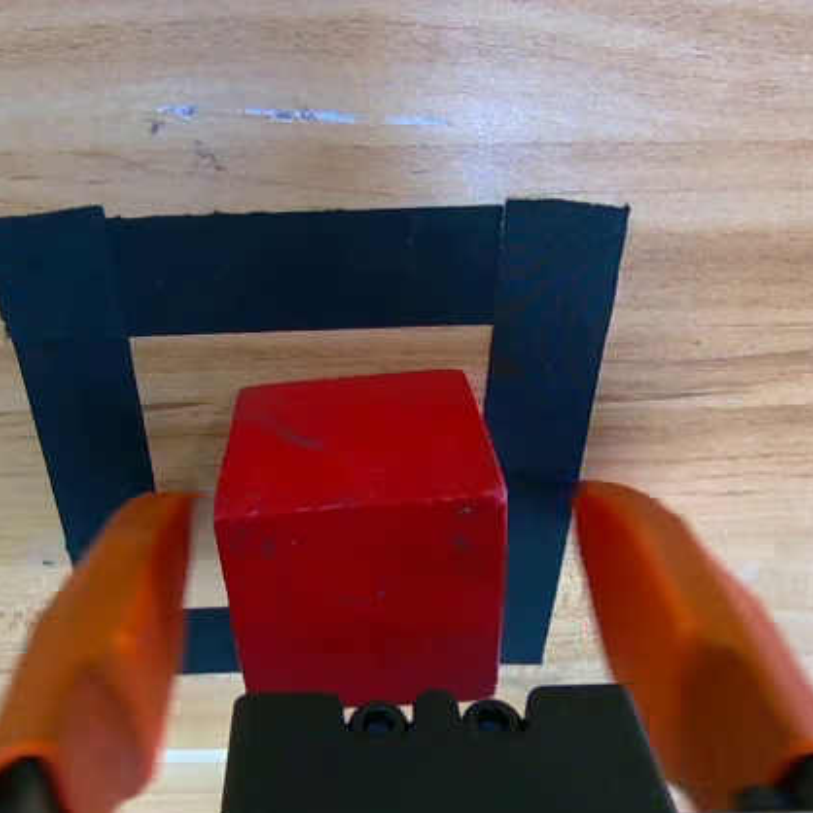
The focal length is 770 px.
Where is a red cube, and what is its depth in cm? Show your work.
Location: (362, 494)
Opposite edges: (221, 553), (504, 530)
Span in the image = √((504 - 221)² + (553 - 530)²) = 284 px
Real span ≈ 3.8 cm
Distance = focal length · real span / span in the image = 770 · 3.8 / 284 = 10.3 cm
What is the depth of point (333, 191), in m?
0.118
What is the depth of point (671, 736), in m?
0.106
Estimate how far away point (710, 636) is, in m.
0.098
